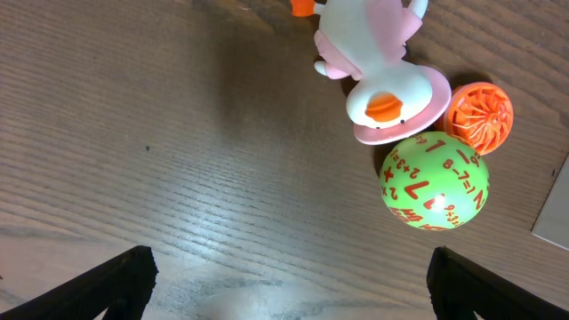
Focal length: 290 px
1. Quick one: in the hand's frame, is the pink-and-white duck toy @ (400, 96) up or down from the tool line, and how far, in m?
Up 0.032 m
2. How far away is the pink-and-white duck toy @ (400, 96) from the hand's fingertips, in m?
0.121 m
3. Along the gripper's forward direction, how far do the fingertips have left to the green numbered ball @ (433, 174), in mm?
75 mm
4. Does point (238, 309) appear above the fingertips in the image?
No
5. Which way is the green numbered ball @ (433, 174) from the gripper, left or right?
Right
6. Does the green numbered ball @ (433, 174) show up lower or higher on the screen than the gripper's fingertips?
Higher
